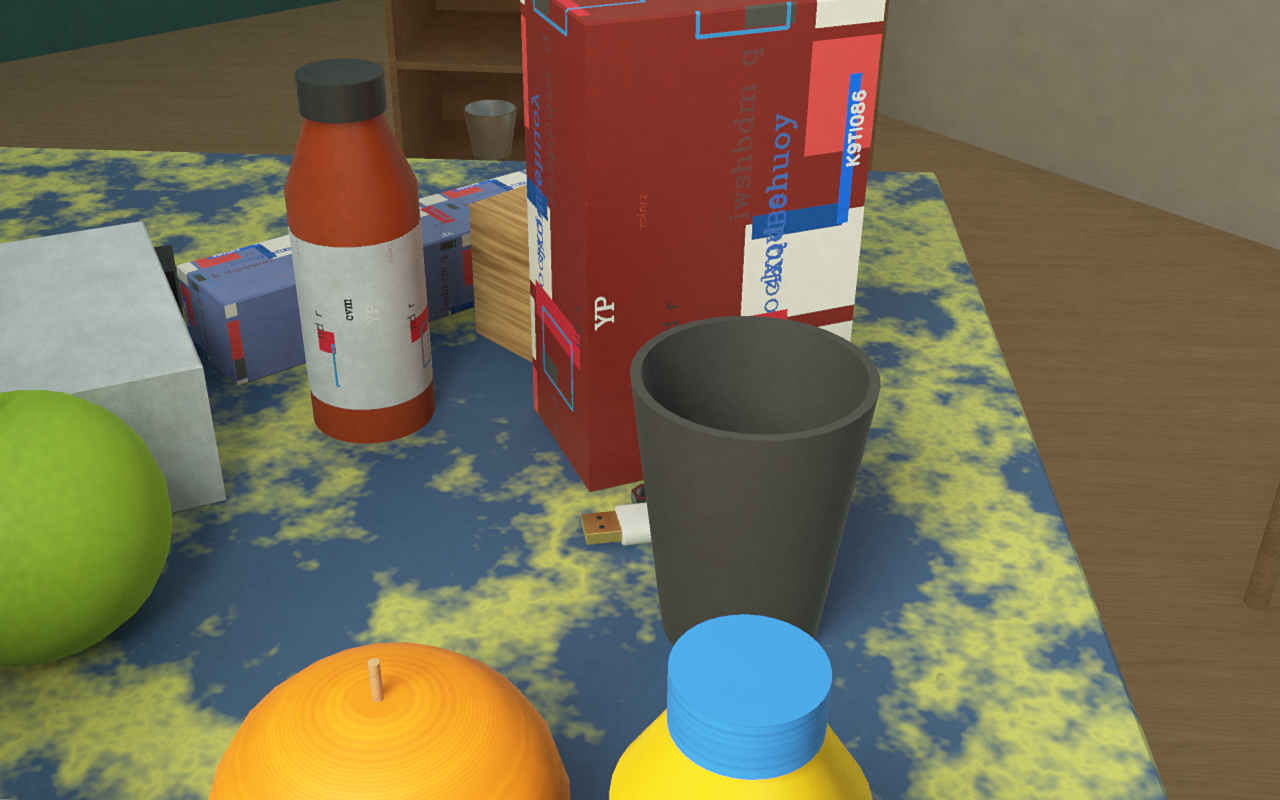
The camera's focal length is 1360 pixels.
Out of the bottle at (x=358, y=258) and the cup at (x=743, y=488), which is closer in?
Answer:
cup
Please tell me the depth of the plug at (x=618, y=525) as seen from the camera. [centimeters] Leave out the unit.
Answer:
46.1
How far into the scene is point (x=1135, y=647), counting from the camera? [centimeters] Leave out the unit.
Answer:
157.9
